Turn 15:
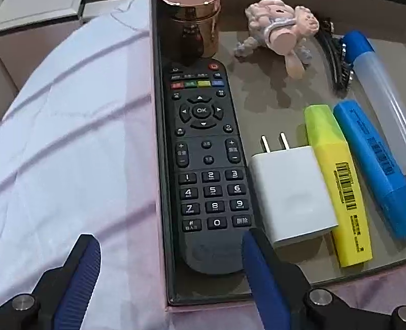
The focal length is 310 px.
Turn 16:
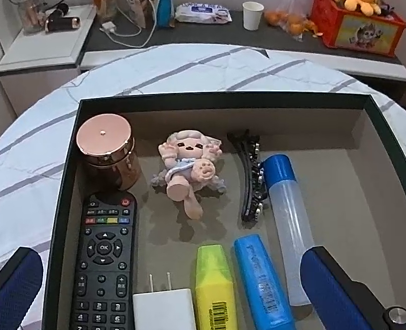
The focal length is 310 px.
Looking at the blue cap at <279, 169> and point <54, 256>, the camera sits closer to point <54, 256>.
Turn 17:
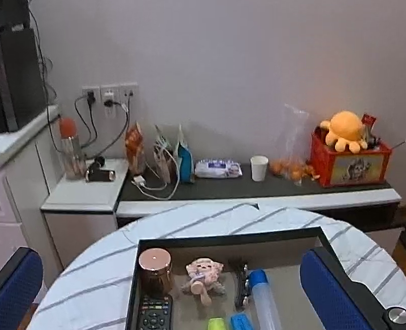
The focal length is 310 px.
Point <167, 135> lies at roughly 134.7 centimetres from the camera.
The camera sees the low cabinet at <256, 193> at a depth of 121.8 centimetres.
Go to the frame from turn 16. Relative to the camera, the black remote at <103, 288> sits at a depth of 19.8 centimetres.
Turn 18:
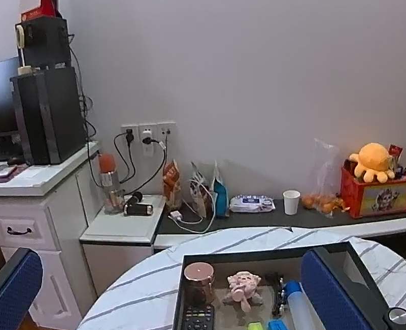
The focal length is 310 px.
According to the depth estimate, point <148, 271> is 53.0 centimetres from the camera.
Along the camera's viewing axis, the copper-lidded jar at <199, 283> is 43.2 centimetres out.
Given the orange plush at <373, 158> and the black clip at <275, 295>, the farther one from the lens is the orange plush.
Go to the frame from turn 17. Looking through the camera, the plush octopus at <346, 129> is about 116.8 centimetres away.
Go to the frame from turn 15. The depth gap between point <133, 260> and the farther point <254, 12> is 4.6 centimetres.
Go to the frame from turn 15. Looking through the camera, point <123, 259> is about 15.8 centimetres away.
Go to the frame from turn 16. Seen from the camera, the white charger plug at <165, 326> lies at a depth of 18.0 centimetres.
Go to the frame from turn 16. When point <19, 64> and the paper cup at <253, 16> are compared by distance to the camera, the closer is point <19, 64>.
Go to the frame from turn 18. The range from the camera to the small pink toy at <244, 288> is 41.8 centimetres.
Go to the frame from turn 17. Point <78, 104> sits 127.6 centimetres from the camera.
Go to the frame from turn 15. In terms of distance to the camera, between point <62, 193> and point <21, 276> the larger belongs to point <62, 193>.
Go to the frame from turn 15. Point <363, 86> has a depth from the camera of 22.4 centimetres.
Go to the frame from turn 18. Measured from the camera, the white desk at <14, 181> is 96.5 centimetres away.
